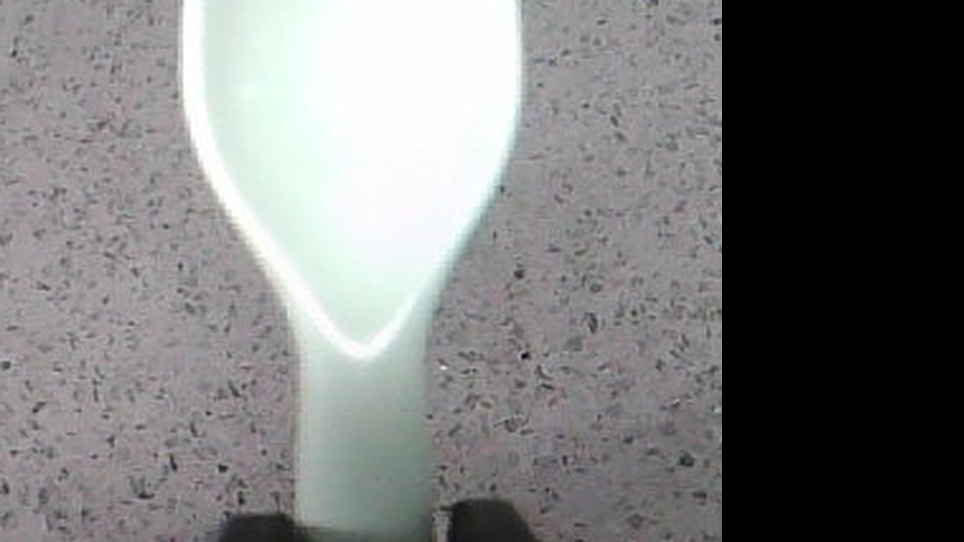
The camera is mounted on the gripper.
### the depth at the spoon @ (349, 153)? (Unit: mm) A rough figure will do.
123 mm.

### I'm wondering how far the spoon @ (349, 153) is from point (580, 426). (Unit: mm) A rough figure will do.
165 mm.

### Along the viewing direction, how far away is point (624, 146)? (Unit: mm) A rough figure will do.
298 mm.

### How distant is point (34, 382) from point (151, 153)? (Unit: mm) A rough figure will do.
62 mm.

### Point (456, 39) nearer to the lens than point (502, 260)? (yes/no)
Yes.

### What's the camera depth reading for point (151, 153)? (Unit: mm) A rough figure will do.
309 mm.

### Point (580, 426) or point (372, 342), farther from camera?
Point (580, 426).

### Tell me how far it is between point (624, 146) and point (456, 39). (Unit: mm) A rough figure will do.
183 mm.

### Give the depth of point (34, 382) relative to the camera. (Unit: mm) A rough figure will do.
290 mm.

